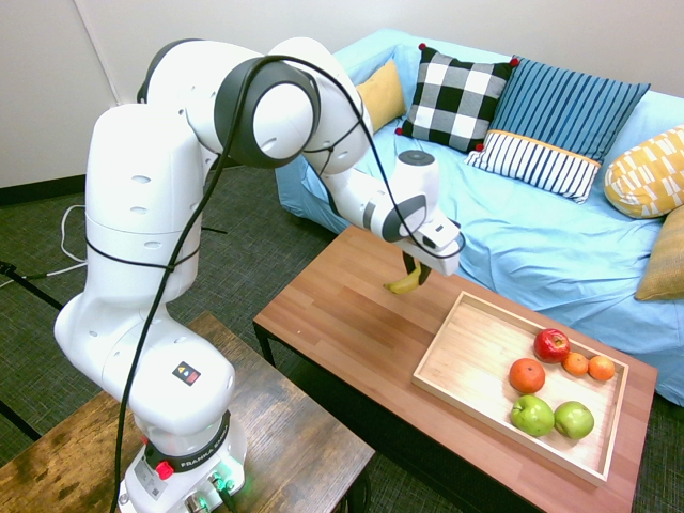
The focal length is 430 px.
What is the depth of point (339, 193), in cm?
78.9
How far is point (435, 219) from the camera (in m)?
0.864
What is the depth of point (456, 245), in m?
0.877
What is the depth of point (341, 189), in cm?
78.2
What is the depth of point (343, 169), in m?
0.588
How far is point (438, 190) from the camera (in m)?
0.823
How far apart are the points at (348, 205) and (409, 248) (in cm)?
22.0
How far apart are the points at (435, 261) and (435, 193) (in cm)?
15.9
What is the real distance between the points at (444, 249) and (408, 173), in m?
0.185
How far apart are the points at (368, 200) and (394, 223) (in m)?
0.070
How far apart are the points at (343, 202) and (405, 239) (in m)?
0.135
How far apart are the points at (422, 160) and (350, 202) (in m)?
0.152
